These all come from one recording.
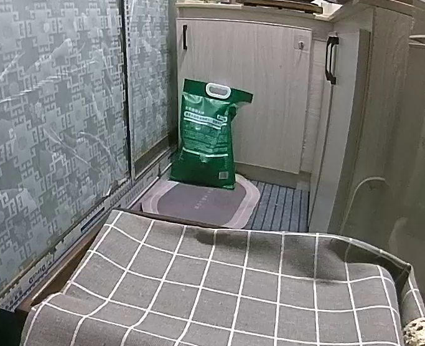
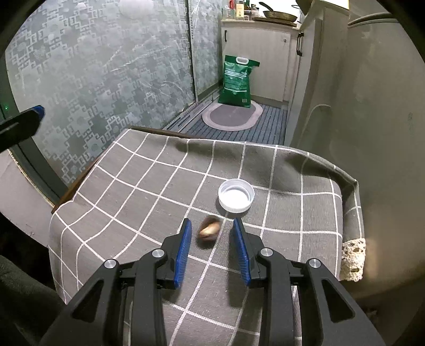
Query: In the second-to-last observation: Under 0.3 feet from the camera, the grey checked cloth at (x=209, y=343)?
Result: no
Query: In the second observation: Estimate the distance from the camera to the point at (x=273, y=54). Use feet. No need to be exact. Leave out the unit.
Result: 3
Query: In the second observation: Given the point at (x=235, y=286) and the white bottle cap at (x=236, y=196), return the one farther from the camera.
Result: white bottle cap at (x=236, y=196)
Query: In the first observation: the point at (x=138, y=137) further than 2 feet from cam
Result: yes
